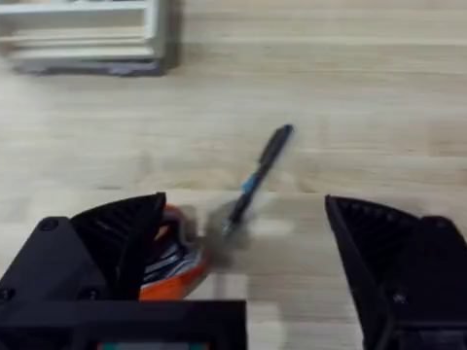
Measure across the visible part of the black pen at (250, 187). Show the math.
Physical span: about 14.7 cm
Endpoints: (223, 235), (287, 124)
Apparent span = sqrt((287 - 223)^2 + (235 - 124)^2) = 128 px
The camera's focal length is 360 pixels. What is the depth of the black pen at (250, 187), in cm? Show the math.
Distance from the camera = focal length * physical span / apparent span = 360 * 14.7 / 128 = 41.3 cm
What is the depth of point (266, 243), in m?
0.39
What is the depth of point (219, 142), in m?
0.42
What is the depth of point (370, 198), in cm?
39.8
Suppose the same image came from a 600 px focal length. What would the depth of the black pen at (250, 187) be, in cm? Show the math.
Distance from the camera = focal length * physical span / apparent span = 600 * 14.7 / 128 = 68.9 cm
